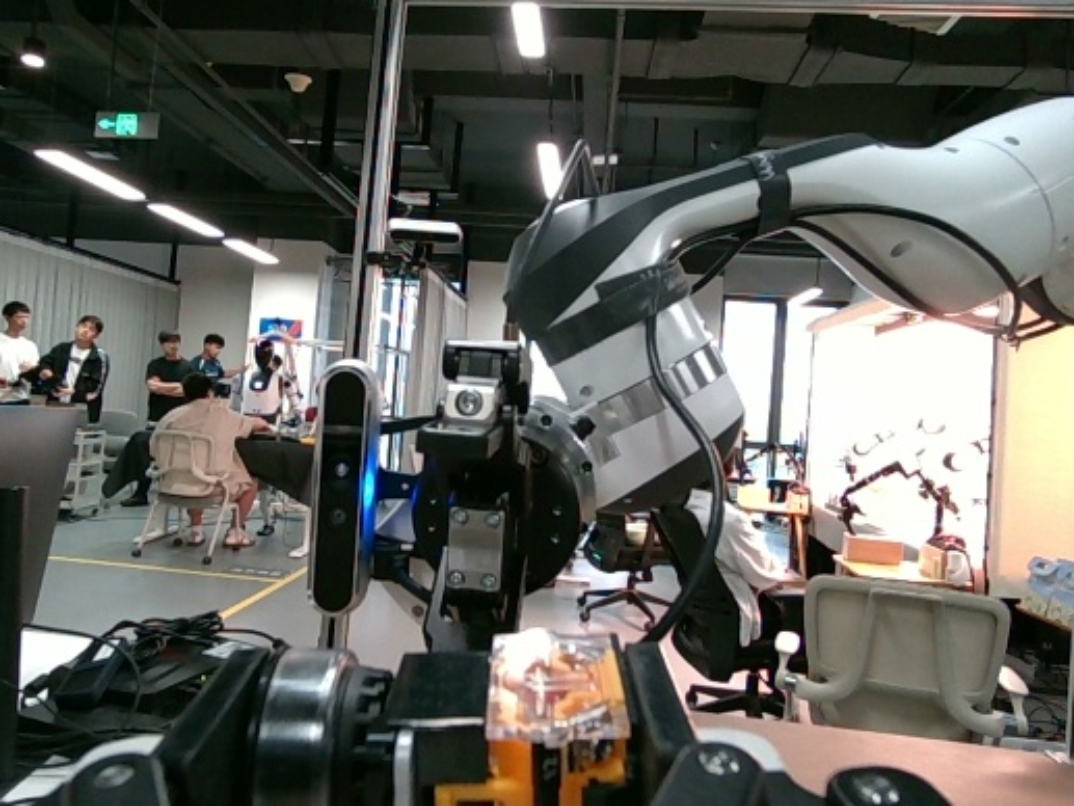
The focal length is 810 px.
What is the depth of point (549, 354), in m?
0.42
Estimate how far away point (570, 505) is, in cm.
38.4
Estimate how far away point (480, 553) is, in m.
0.35
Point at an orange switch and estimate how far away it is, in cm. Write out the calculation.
Pixel: (555, 723)
Opposite edges: (486, 723), (624, 779)
Size in the image = sqrt((624 - 486)^2 + (779 - 723)^2) = 149 px
Real size: about 2.5 cm
Distance from the camera = focal length * real size / size in the image = 810 * 2.5 / 149 = 13.6 cm
